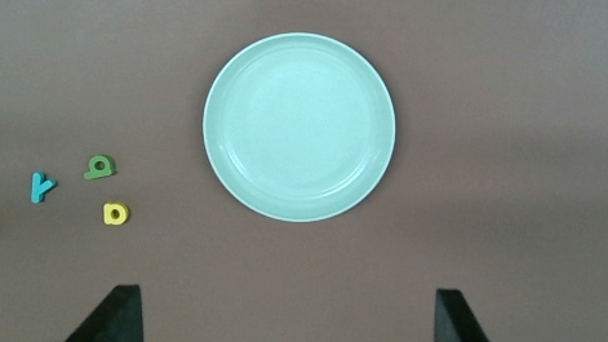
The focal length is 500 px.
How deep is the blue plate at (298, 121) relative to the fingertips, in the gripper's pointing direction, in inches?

14.7 in

